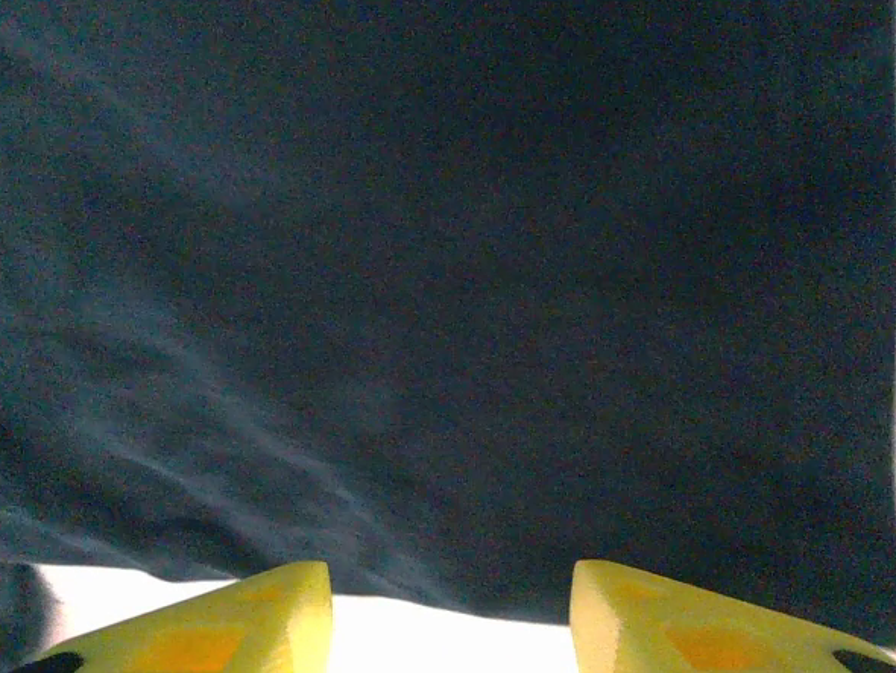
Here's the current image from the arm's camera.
Give me the fingertip distance to the black cloth seen at (450, 301). Roughly is fine. Reply in plain English. -> Distance from the fingertips to the black cloth seen at (450, 301): 9 cm.
